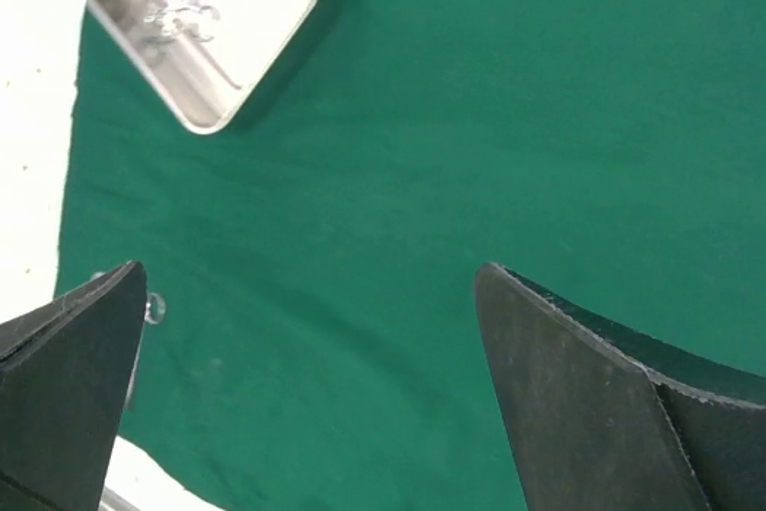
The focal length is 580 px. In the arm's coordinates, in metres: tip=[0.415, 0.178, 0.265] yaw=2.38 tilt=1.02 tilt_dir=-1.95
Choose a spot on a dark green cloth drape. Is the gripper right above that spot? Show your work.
Dark green cloth drape: at (528, 88)
Where the gripper would land: (520, 249)
Gap right in the image ~ 0.008 m
Gap up in the image ~ 0.100 m
Image right, in the arm's axes = (cos(yaw), sin(yaw)) = (cos(2.38), sin(2.38)) = (-0.724, 0.690)
Image up, in the arm's axes = (-sin(yaw), cos(yaw)) = (-0.690, -0.724)
Move = gap right * image right + gap up * image up = 0.008 * (-0.724, 0.690) + 0.100 * (-0.690, -0.724) = (-0.075, -0.067) m
Goal = tip + move = (0.415, 0.178) + (-0.075, -0.067) = (0.340, 0.111) m
Distance to move = sqrt((-0.075)**2 + (-0.067)**2) = 0.101 m
Lined up (within 0.02 m)? 0.101 >= 0.02, so no
